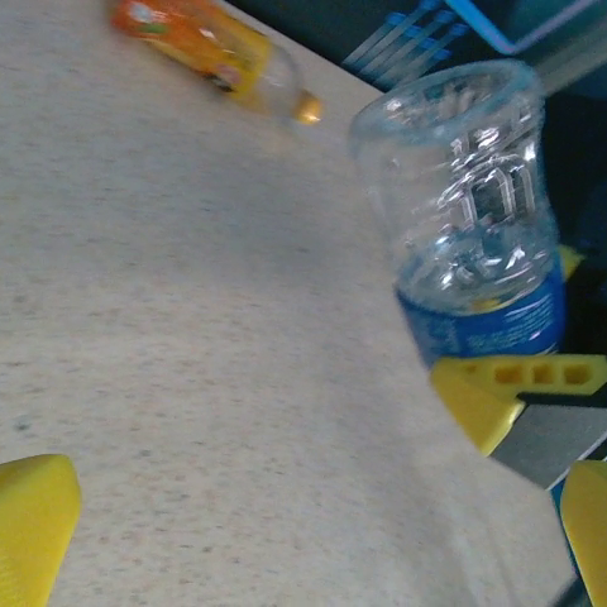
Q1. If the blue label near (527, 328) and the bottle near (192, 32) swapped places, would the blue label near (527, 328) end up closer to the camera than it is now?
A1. no

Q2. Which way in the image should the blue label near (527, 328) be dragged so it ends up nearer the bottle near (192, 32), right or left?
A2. left

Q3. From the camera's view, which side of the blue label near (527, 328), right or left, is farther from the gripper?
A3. right

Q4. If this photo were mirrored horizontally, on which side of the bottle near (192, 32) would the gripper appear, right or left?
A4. left

